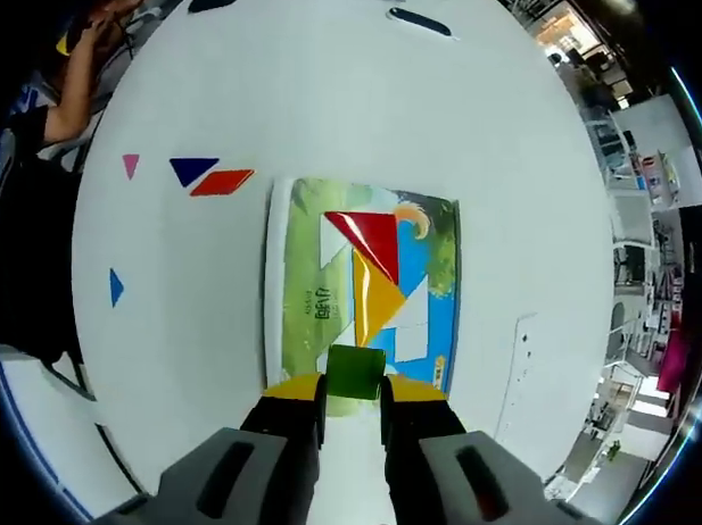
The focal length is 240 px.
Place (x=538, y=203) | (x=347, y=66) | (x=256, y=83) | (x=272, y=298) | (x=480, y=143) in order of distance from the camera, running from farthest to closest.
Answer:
(x=538, y=203), (x=480, y=143), (x=347, y=66), (x=256, y=83), (x=272, y=298)

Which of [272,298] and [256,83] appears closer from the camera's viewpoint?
[272,298]

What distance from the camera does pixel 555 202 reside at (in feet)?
0.976

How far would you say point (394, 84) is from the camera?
231 mm

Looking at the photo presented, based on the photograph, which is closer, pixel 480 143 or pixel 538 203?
pixel 480 143

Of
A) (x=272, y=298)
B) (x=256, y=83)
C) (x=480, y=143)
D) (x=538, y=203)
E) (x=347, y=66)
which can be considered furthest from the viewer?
(x=538, y=203)

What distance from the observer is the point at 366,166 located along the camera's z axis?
21.7 centimetres

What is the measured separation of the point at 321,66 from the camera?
0.211 metres

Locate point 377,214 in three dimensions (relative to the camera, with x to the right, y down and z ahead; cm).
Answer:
(2.2, -4.0, 19.6)

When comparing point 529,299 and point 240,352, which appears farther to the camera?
point 529,299

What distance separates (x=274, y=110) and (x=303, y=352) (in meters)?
0.228

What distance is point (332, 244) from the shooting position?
7.31 inches

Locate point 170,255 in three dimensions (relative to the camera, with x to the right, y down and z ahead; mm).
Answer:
(-165, -7, 174)

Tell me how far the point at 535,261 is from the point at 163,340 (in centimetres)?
46.1

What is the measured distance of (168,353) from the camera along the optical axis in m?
0.168

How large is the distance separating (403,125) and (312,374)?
251 mm

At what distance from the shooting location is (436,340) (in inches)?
7.89

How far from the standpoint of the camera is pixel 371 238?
0.193 meters

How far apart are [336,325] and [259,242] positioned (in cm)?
9.4

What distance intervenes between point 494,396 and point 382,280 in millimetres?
247

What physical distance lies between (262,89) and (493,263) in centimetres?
32.8

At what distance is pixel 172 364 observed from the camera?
0.552 ft

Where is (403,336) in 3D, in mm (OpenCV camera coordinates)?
(44, 63, 194)
